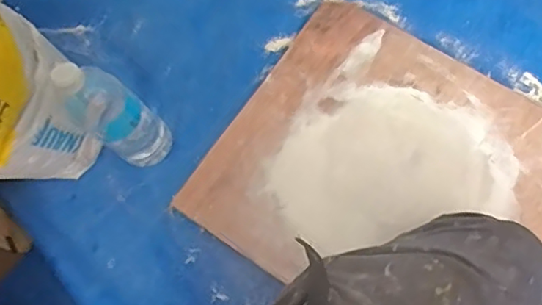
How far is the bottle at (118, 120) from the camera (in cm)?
73.8
